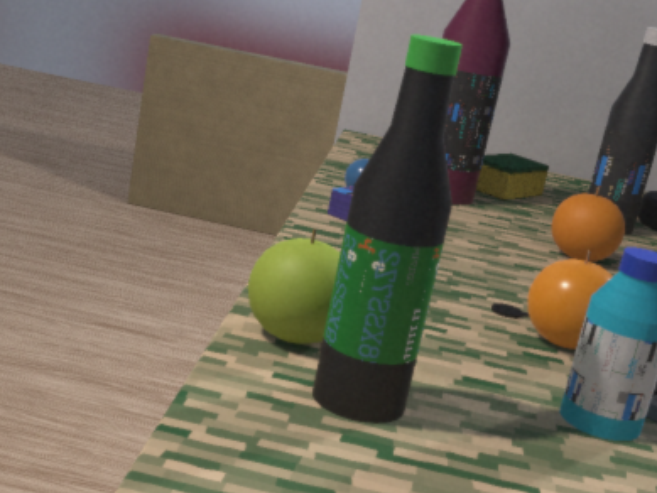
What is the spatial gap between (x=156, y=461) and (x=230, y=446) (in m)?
0.048

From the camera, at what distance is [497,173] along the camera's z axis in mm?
1315

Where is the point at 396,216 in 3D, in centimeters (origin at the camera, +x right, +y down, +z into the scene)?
(3.9, -1.7, 62.8)

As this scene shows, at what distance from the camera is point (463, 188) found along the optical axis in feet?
4.080

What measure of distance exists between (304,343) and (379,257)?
144 millimetres

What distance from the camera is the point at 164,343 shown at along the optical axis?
8.773 ft

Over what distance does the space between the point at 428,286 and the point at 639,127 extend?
0.650m

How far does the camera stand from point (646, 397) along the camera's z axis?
710 millimetres

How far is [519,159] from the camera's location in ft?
4.494

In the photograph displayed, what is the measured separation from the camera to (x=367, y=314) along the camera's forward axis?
0.647m

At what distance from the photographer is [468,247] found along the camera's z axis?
3.570ft

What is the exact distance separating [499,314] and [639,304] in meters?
0.224

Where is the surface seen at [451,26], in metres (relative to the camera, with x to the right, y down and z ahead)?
(0.136, -0.244, 1.210)

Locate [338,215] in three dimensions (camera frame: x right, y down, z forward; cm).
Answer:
(1.0, -3.1, 109.7)

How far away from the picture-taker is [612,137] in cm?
123.5

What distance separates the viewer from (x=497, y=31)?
119.7cm
